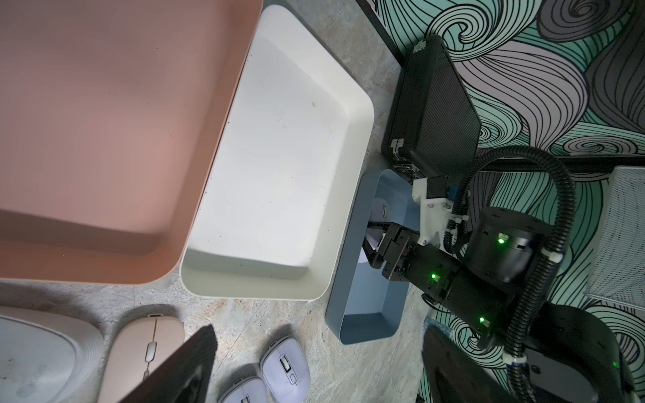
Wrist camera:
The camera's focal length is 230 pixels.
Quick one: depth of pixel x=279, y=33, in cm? 24.6 centimeters
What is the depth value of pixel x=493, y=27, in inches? 14.2 inches
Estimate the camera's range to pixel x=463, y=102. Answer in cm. 47.8 centimeters
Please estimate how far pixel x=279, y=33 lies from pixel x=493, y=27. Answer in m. 0.354 meters
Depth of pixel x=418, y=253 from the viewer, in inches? 11.2 inches
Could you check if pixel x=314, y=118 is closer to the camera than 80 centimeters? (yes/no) Yes
